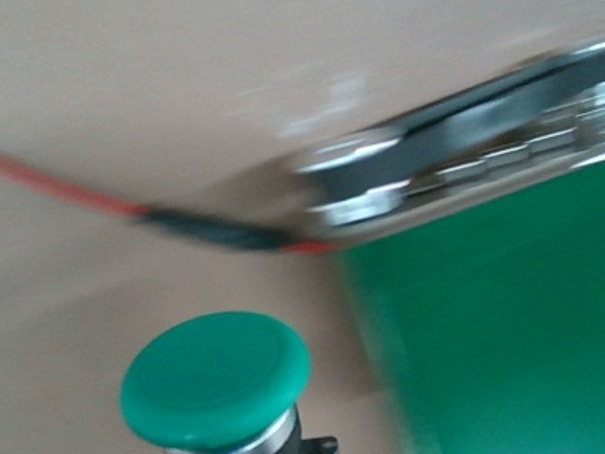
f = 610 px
Query: Is the surface at column 239, row 197 farther from the camera than the surface at column 267, row 354?
Result: yes
Query: How much distance separates the camera from the green-capped button located at column 219, row 384?
Result: 11.3 cm
Query: In this picture, how far from the camera is the surface at column 366, row 423?
Result: 28.3 cm
